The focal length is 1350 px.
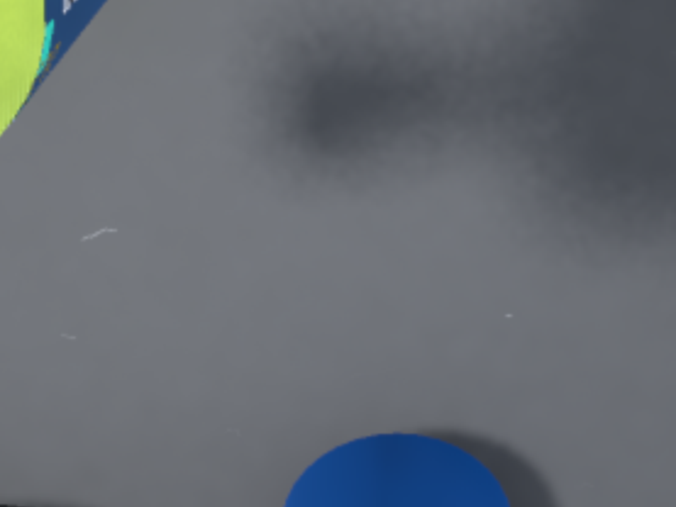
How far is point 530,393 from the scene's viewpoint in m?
0.284

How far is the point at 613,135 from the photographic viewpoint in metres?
0.258

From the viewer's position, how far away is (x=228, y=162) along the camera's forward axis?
10.42 inches

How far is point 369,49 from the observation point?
0.832 feet
